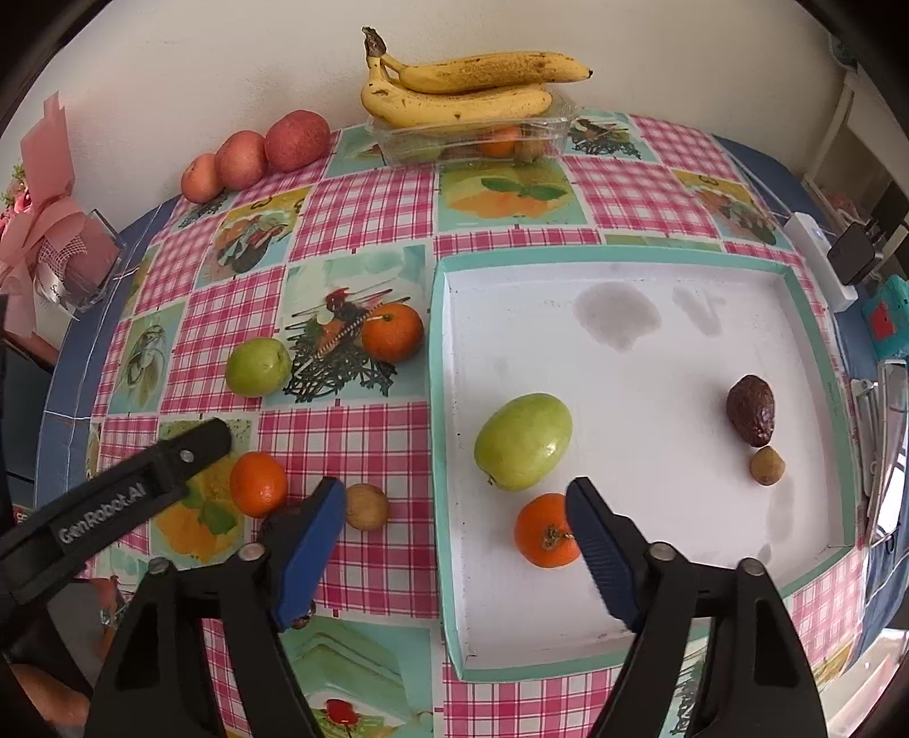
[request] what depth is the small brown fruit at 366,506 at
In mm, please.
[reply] Around 159 millimetres.
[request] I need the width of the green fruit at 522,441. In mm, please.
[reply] Around 48 millimetres.
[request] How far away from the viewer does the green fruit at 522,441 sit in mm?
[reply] Around 145 millimetres.
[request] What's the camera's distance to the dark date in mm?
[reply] Around 143 millimetres.
